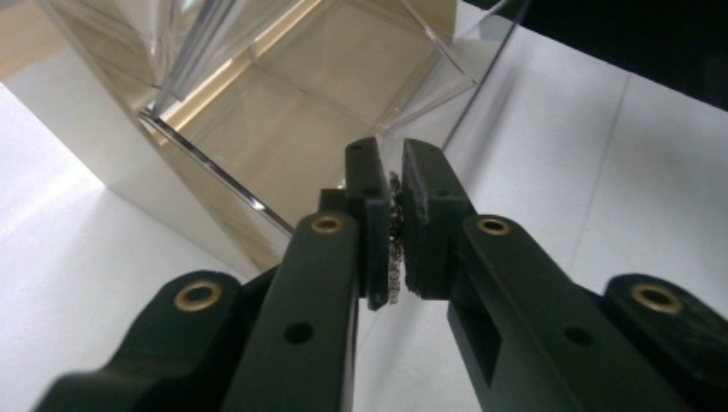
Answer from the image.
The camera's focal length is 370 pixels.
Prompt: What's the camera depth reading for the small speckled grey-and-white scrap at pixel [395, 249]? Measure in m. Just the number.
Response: 0.107

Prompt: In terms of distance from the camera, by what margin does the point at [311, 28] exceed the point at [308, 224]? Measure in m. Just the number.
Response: 0.229

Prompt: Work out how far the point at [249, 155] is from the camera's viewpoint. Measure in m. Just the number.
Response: 0.246

